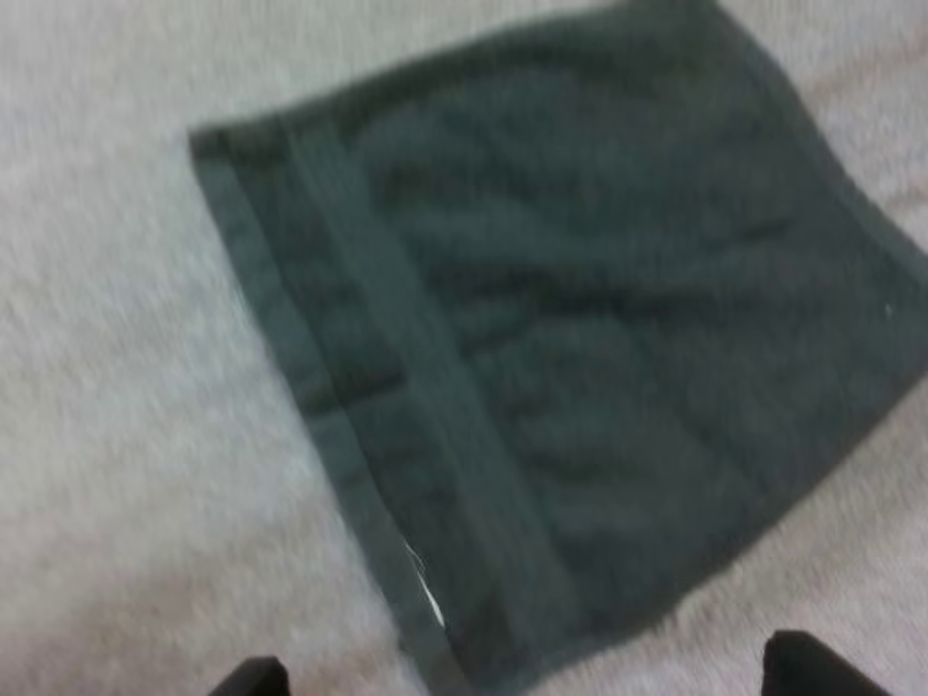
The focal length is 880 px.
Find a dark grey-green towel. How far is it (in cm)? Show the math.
Location: (585, 308)
Edges: (311, 432), (855, 188)
Apparent size = sqrt((855 - 311)^2 + (432 - 188)^2) = 596 px
Actual size: about 27.6 cm
Distance from the camera = focal length * actual size / apparent size = 880 * 27.6 / 596 = 40.8 cm
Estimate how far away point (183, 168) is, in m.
0.384
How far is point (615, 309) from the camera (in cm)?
38.7
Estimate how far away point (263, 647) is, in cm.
32.7
